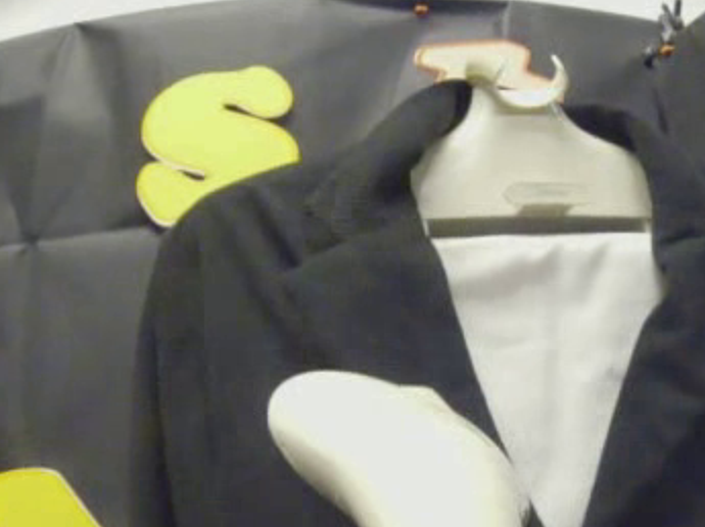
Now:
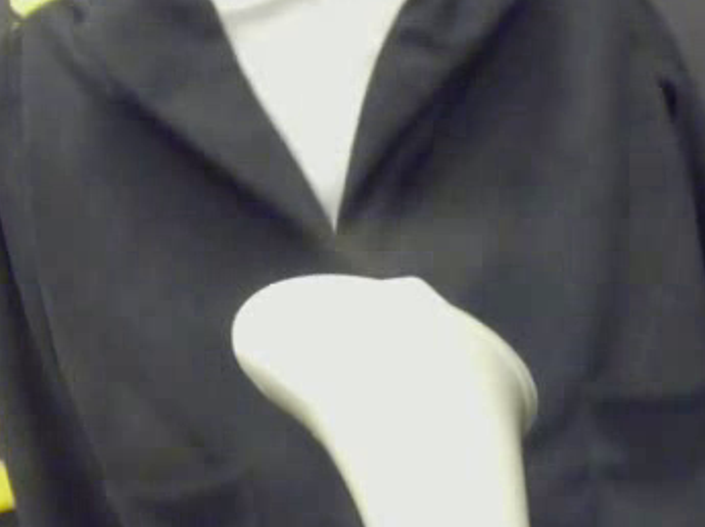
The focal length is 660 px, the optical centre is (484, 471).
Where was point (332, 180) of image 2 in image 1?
[569, 525]
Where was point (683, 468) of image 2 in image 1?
out of view
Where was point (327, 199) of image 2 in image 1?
out of view
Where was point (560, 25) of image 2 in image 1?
out of view
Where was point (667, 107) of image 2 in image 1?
out of view
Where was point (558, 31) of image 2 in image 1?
out of view
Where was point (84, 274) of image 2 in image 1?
out of view
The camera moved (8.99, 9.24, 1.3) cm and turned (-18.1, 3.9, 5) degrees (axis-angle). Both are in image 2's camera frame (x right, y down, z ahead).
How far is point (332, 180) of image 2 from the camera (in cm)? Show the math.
Match in image 1: (569, 525)
Lens distortion: too large to triangulate
Depth by eye ≈ 28.3 cm
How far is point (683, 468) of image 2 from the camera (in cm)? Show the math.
Match in image 1: out of view, so can't triangulate
Depth by eye ≈ 35.1 cm
